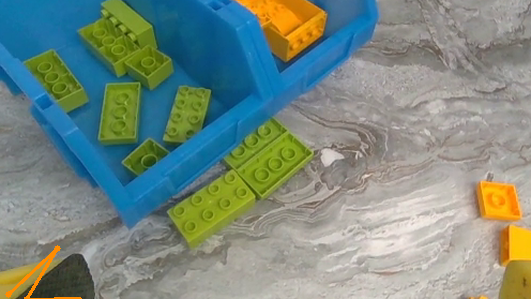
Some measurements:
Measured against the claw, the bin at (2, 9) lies left.
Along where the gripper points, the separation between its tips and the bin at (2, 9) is 12.0 inches.
